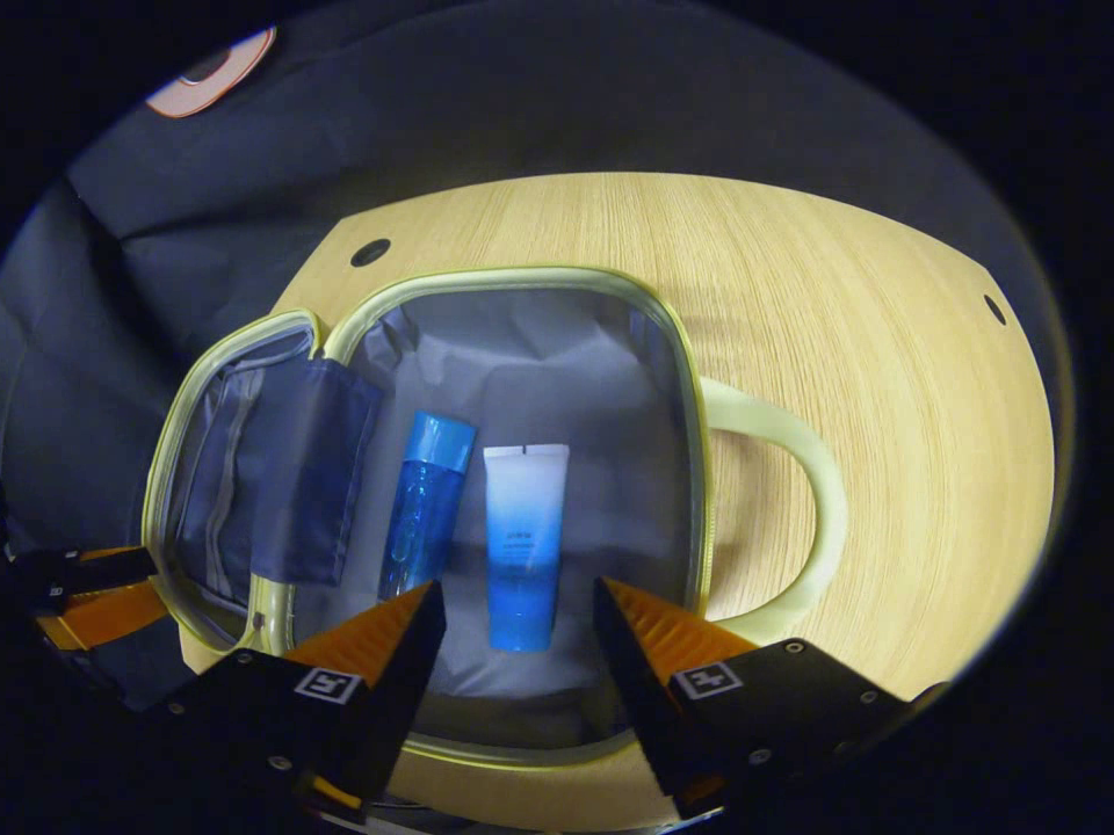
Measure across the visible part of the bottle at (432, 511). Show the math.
Actual size ≈ 3.7 cm
Edges: (394, 503), (455, 517)
Size in the image = sqrt((455 - 394)^2 + (517 - 503)^2) = 63 px
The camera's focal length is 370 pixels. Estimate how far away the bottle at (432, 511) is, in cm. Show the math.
Depth = focal length * actual size / size in the image = 370 * 3.7 / 63 = 21.7 cm
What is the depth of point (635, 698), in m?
0.074
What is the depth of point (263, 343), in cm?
28.1
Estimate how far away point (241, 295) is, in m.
0.497
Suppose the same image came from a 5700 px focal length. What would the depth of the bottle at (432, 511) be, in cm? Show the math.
Depth = focal length * actual size / size in the image = 5700 * 3.7 / 63 = 334.8 cm
